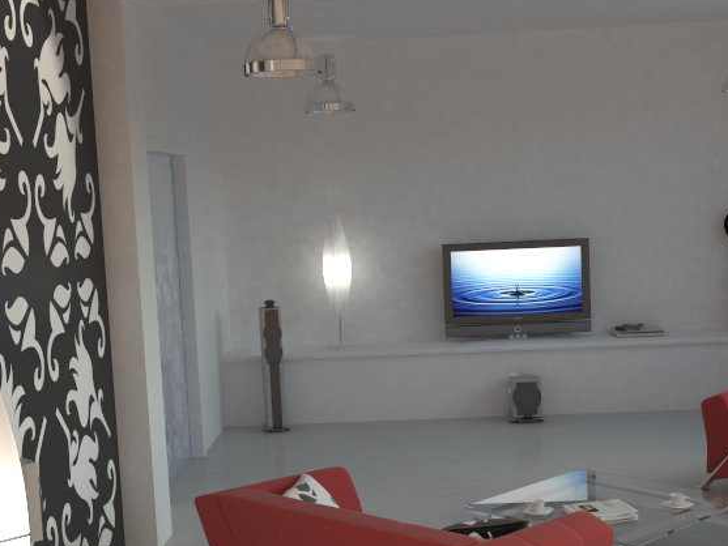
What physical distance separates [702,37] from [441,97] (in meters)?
2.46

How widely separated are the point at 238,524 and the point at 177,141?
14.4 ft

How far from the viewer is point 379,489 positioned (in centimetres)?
821

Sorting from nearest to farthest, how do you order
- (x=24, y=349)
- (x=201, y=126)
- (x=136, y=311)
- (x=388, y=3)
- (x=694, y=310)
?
(x=24, y=349) → (x=136, y=311) → (x=388, y=3) → (x=201, y=126) → (x=694, y=310)

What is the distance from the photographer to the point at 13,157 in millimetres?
5383

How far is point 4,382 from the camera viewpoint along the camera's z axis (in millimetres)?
5111

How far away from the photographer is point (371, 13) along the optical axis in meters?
9.22

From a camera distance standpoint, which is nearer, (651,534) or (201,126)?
(651,534)

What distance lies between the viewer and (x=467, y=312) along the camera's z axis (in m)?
10.8

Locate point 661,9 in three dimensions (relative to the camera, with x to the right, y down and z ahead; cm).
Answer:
(250, -221, 983)

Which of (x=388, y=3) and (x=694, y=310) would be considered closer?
(x=388, y=3)

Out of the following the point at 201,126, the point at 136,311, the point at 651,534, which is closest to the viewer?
the point at 651,534

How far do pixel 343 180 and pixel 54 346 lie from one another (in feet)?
18.2

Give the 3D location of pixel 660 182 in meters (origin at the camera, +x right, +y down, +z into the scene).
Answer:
(2.78, -0.85, 10.91)

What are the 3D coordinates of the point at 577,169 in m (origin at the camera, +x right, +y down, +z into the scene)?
(2.00, -0.97, 10.93)

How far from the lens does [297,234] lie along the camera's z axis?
11.1 m

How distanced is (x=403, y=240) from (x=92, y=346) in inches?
197

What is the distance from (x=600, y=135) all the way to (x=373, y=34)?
2328mm

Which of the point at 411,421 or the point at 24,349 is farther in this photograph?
the point at 411,421

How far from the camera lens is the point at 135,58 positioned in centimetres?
702

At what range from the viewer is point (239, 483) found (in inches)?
337

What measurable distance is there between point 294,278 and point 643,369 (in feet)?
11.0

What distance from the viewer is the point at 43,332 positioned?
18.6 ft
